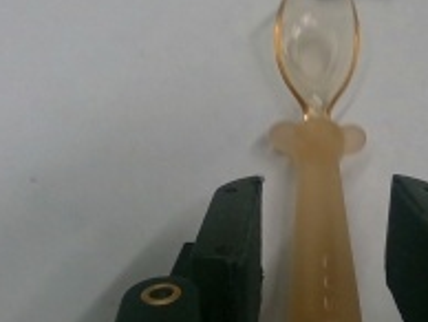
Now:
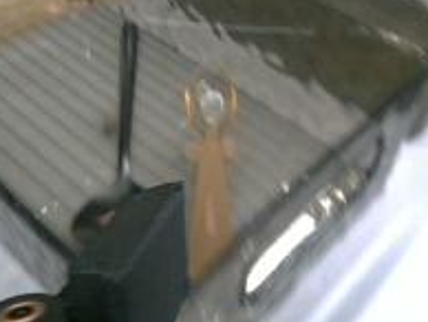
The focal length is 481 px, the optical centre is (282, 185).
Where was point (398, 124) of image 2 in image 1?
out of view
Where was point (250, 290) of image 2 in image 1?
out of view
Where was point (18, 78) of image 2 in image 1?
out of view
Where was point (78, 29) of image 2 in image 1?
out of view
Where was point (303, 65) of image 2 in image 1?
out of view
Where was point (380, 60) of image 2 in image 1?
out of view
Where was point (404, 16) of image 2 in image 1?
out of view
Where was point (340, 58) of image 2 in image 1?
out of view
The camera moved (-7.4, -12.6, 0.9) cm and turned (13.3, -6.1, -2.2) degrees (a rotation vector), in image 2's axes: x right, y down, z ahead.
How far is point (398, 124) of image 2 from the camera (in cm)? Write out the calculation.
In image 1: out of view, so can't triangulate
Estimated depth ≈ 19.6 cm
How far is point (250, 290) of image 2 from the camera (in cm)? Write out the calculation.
In image 1: out of view, so can't triangulate
Estimated depth ≈ 16.1 cm
